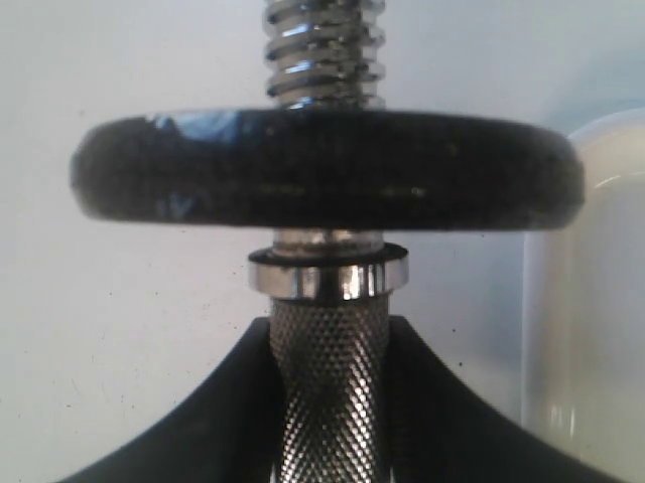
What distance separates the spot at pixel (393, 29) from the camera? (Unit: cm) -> 19.9cm.
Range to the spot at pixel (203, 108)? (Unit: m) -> 0.221m.
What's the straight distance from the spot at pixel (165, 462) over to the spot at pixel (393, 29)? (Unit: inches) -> 7.0in.
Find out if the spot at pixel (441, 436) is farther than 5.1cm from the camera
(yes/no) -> Yes.
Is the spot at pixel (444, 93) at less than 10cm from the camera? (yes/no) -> No.
